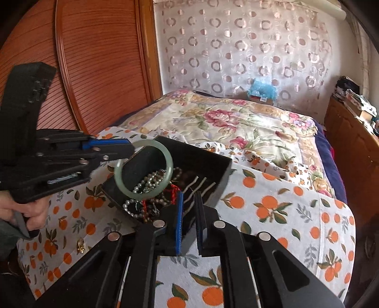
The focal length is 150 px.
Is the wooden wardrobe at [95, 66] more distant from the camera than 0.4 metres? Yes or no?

yes

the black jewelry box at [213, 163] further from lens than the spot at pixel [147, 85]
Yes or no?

no

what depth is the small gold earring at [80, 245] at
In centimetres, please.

roughly 14.9 centimetres

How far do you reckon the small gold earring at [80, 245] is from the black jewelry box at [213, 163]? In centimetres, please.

roughly 23.9 centimetres

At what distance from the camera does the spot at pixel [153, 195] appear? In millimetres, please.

roughly 161 millimetres

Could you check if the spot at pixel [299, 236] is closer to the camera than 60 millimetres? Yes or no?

no

